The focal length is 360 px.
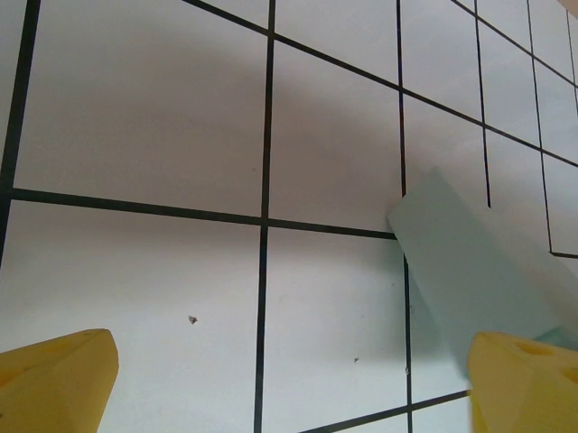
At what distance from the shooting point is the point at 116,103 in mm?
142

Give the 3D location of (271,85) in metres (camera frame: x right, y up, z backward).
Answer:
(-0.008, 0.069, -0.183)

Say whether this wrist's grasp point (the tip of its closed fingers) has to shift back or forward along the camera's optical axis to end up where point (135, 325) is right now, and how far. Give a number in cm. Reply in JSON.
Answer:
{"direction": "forward", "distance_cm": 4.2}

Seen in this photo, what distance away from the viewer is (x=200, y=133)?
0.159 m

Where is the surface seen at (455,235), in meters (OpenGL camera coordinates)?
(0.083, -0.009, -0.175)

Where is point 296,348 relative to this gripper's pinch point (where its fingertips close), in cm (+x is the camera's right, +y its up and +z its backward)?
(0.3, -2.9, -7.8)

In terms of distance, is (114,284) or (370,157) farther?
(370,157)

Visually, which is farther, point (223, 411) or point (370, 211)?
point (370, 211)

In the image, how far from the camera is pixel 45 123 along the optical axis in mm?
128

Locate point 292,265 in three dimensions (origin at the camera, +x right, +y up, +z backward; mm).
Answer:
(2, -23, -177)

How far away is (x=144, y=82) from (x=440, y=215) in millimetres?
155

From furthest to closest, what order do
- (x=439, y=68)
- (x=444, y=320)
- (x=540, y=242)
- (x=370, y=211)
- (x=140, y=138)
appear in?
(x=540, y=242), (x=439, y=68), (x=370, y=211), (x=444, y=320), (x=140, y=138)

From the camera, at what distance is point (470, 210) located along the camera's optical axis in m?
0.171

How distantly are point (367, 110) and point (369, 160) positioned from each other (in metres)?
0.032

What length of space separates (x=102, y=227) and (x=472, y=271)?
0.516ft

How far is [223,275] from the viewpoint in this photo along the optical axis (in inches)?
6.19

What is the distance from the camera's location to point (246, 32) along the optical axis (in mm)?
179

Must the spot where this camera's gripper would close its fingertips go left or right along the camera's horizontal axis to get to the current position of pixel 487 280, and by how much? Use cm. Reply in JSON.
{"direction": "right", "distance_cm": 8.5}

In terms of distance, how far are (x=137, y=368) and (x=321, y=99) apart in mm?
159

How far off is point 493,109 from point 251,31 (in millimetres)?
229

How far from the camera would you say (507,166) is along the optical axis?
0.303m

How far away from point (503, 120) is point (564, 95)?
0.151 meters

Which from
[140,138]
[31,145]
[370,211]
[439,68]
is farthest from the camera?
[439,68]

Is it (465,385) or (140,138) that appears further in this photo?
(465,385)

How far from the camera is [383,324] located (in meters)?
0.204

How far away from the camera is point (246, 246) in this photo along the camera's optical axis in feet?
0.540

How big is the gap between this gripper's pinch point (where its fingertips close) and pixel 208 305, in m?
0.068
